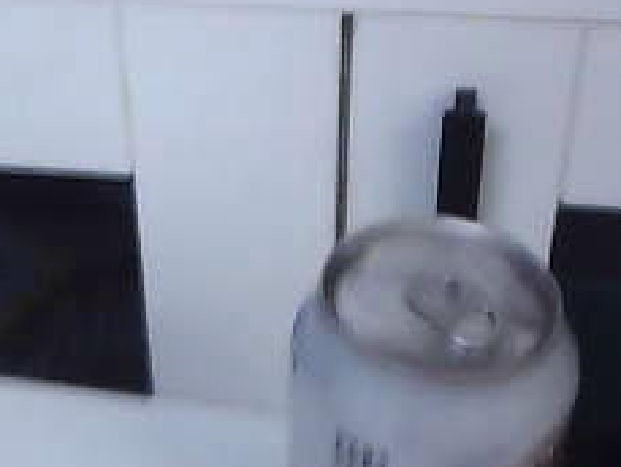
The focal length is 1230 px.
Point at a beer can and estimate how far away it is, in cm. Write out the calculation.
Position in the image: (429, 351)
Opposite edges: (292, 454), (561, 460)
Size in the image = √((561 - 292)² + (460 - 454)²) = 269 px
True size ≈ 6.0 cm
Distance = focal length × true size / size in the image = 1230 × 6.0 / 269 = 27.4 cm
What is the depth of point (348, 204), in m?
0.42
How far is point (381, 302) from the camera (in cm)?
27.9
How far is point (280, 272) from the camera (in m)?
0.44
